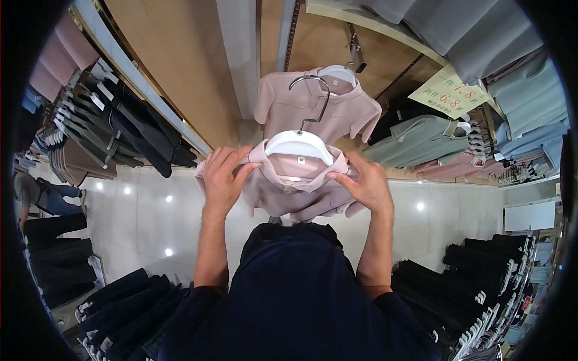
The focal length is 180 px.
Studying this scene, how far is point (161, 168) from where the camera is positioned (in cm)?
58.7

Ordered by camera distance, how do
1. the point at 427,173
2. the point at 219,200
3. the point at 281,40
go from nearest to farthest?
the point at 219,200 < the point at 281,40 < the point at 427,173

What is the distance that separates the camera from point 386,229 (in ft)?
1.085

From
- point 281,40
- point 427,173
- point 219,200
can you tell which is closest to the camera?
point 219,200

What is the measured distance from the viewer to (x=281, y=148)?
29.5cm

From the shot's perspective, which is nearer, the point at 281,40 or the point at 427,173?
the point at 281,40

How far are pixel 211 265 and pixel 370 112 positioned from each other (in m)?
0.698

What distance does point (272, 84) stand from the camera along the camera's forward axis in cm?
55.6

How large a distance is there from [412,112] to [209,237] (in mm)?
1191

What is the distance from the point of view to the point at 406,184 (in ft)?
5.823

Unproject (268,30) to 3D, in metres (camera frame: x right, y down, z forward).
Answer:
(-0.103, -0.583, 0.561)

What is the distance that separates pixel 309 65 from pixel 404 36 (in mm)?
585

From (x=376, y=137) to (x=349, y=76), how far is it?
0.882 m

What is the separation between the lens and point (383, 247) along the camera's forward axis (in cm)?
34.2

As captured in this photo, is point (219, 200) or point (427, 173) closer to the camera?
point (219, 200)

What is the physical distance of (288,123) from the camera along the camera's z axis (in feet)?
2.646

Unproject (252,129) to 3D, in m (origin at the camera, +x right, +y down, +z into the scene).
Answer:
(-0.383, -0.430, 1.625)

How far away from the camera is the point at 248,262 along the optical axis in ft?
1.276

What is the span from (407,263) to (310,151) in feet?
6.422

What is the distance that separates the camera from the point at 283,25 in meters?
0.540

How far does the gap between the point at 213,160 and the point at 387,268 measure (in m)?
0.443

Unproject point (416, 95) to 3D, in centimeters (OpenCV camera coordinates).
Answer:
(38.7, -25.4, 44.7)
